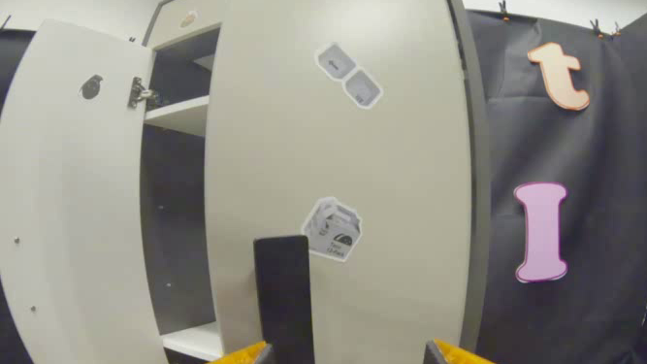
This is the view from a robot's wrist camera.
Looking through the camera, the point at (561, 82) is about 71.3 cm away.
From where the picture was taken, the point at (199, 80) is about 59.5 cm away.
Of the two, the point at (179, 194) and the point at (395, 16), the one nearest the camera is the point at (395, 16).
In this image, the depth of the point at (99, 261) is roughly 35.2 cm.
A string stretched from the point at (199, 80) to the point at (420, 351) would measure 67.0 cm.
